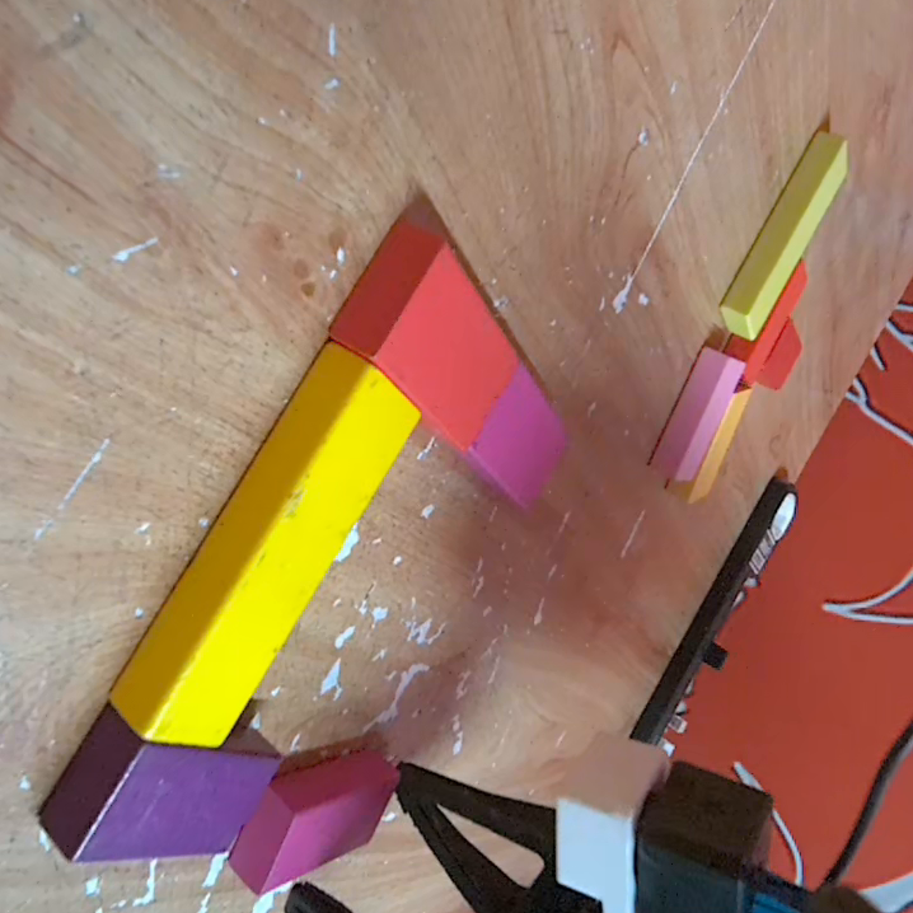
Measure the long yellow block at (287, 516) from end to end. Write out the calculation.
True size ≈ 8.9 cm
Edge pixels: (152, 740), (377, 370)
Apparent size = sqrt((377 - 152)^2 + (740 - 370)^2) = 433 px
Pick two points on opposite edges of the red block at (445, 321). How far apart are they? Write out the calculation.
True size ≈ 2.9 cm
Edge pixels: (393, 381), (475, 287)
Apparent size = sqrt((475 - 393)^2 + (381 - 287)^2) = 125 px
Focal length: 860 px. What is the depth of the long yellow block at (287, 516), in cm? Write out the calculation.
Depth = focal length * true size / apparent size = 860 * 8.9 / 433 = 17.7 cm
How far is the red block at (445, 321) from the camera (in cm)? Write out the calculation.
Depth = focal length * true size / apparent size = 860 * 2.9 / 125 = 20.0 cm
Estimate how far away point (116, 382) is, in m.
0.154
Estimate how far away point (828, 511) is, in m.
0.824
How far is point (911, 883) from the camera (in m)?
0.718
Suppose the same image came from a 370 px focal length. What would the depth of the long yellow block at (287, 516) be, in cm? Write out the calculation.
Depth = focal length * true size / apparent size = 370 * 8.9 / 433 = 7.6 cm
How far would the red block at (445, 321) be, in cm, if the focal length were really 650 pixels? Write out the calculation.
Depth = focal length * true size / apparent size = 650 * 2.9 / 125 = 15.1 cm
